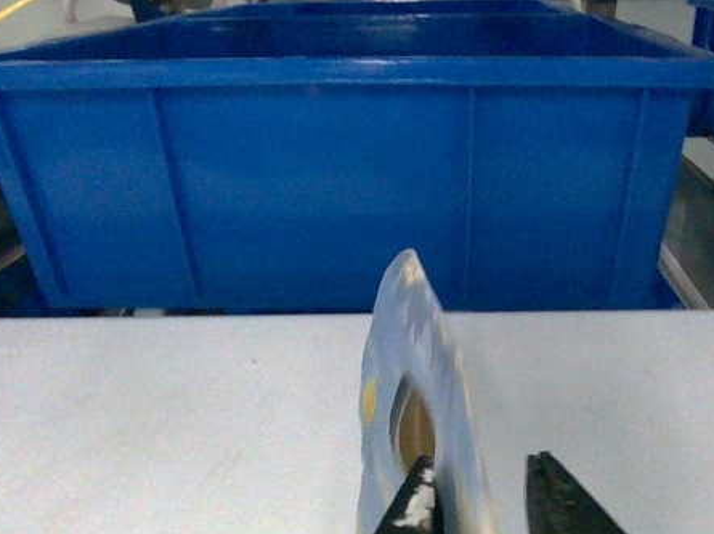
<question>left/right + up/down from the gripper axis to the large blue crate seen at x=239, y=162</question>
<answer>Left by 0.125 metres, down by 0.044 metres.</answer>
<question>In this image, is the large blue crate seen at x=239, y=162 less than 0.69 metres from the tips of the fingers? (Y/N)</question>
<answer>Y.</answer>
